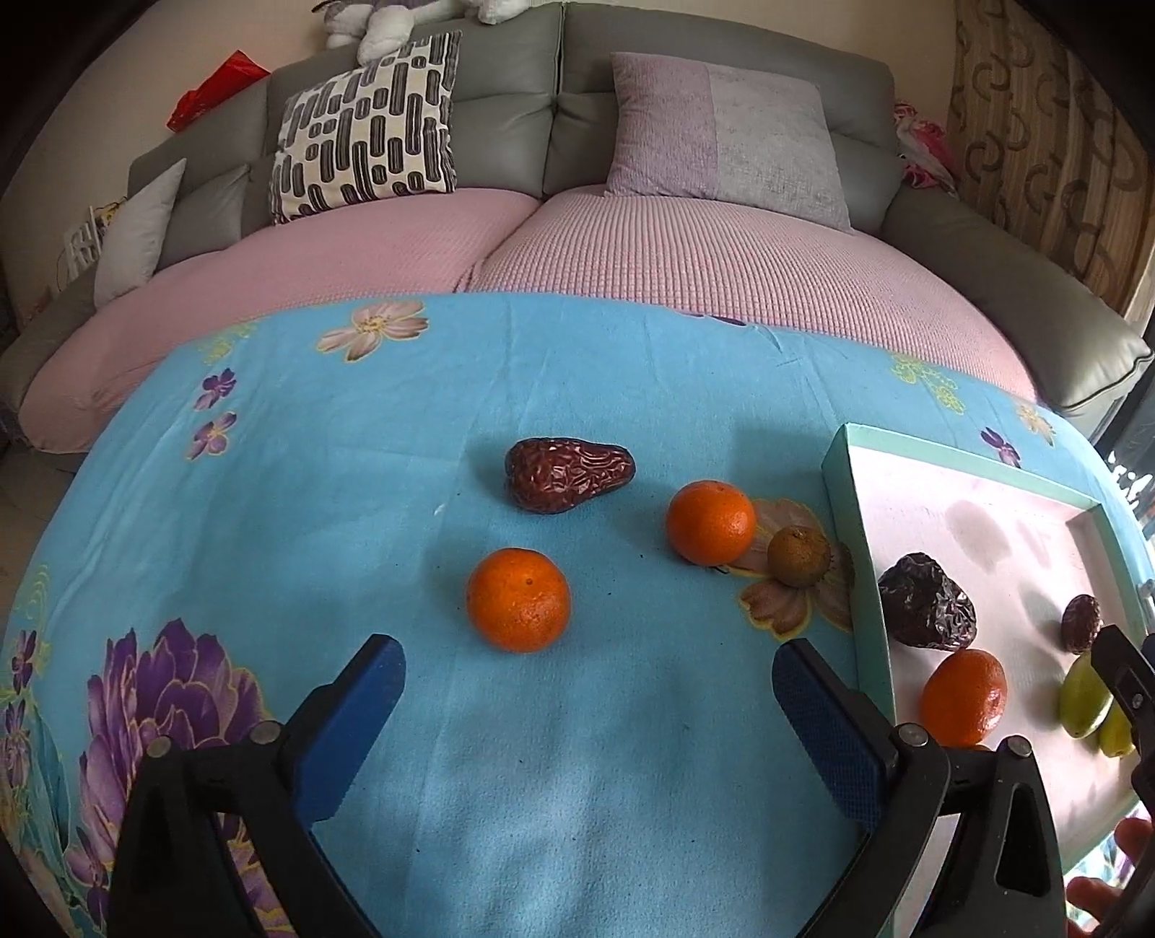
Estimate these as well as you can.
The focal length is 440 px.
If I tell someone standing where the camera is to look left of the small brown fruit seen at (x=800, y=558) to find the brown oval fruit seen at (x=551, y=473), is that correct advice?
yes
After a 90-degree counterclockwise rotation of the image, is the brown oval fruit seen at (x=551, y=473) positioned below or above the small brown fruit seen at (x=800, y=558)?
below
